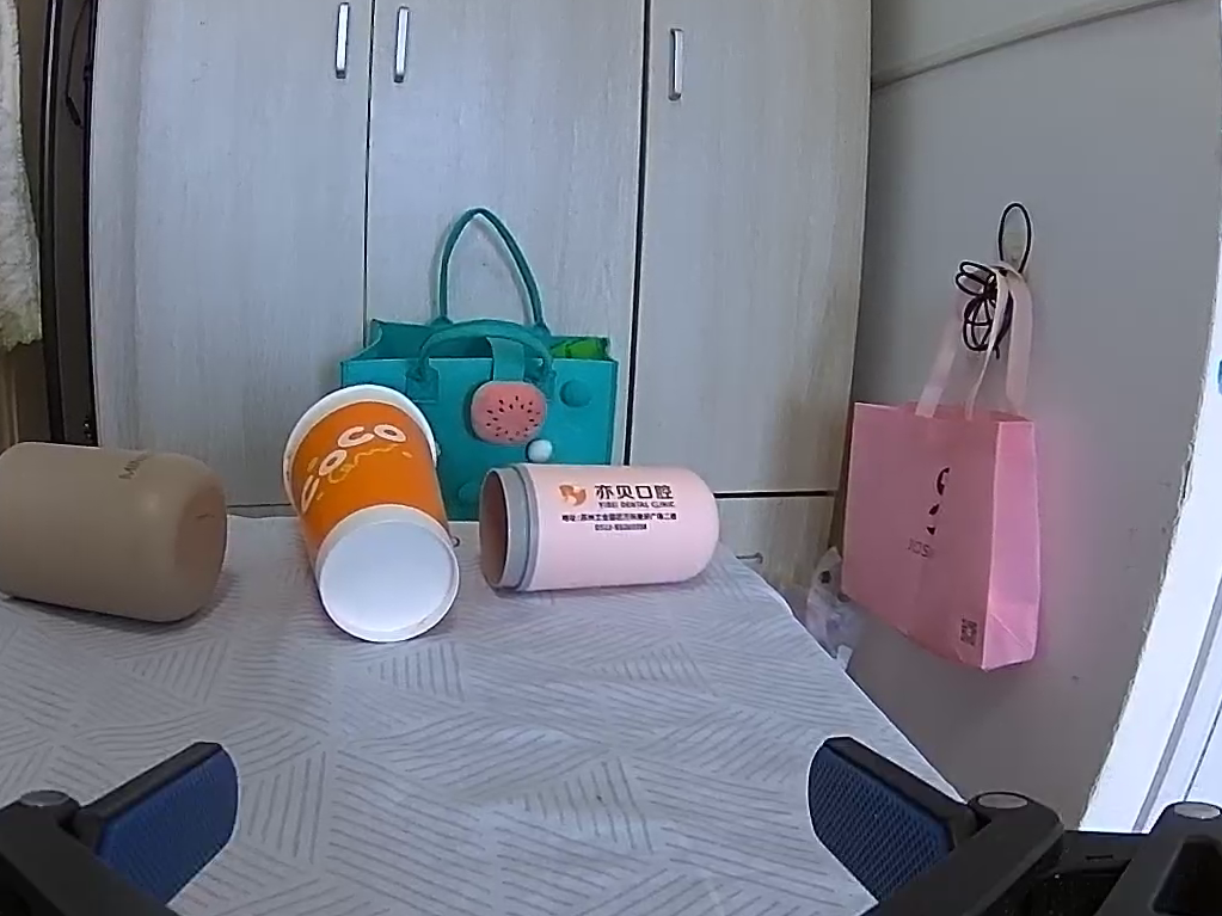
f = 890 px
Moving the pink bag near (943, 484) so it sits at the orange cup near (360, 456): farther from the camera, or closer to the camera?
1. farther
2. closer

2.

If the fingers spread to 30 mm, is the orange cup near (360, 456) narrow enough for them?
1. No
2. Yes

1.

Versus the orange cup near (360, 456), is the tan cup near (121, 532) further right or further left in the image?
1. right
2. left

2.

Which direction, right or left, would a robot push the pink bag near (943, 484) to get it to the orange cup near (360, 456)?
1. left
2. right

1.

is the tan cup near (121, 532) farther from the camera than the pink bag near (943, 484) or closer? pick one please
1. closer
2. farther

1.

